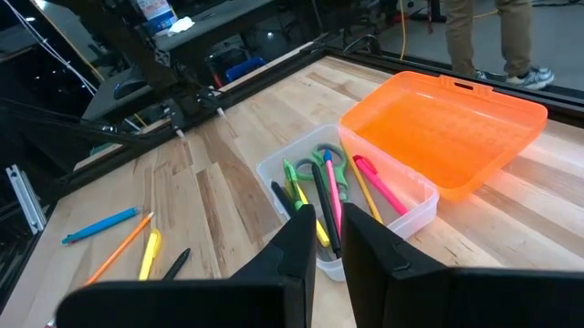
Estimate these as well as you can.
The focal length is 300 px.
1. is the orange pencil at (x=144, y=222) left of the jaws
Yep.
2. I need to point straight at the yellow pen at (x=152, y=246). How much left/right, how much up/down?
8.1 inches to the left, 7.4 inches down.
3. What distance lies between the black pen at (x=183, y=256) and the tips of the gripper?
About 12.3 inches.
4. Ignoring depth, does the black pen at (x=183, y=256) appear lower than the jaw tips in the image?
Yep.
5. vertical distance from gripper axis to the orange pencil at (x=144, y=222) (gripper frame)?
7.5 inches down.
